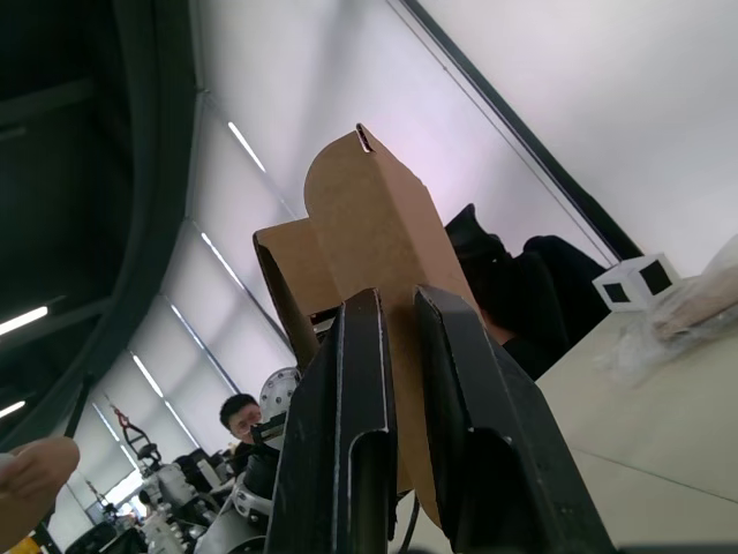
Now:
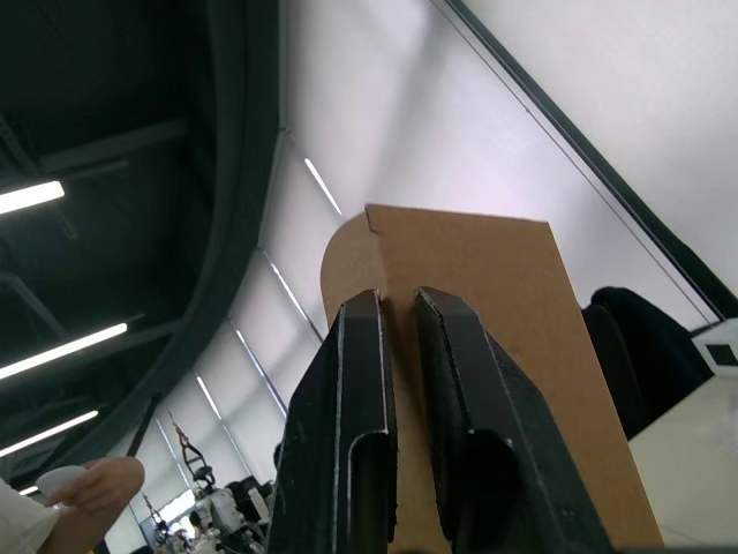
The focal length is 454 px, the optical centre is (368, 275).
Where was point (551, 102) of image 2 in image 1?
[467, 59]
